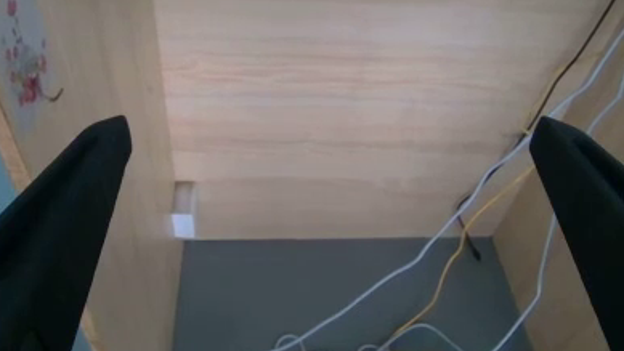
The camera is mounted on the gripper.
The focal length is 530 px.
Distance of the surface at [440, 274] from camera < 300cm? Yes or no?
Yes.
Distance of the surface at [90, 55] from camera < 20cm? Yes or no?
No.
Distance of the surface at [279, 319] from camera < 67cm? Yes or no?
No.
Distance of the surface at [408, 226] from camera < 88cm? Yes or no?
No.
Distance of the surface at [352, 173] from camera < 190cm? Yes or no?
Yes.
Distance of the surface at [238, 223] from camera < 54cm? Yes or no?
No.
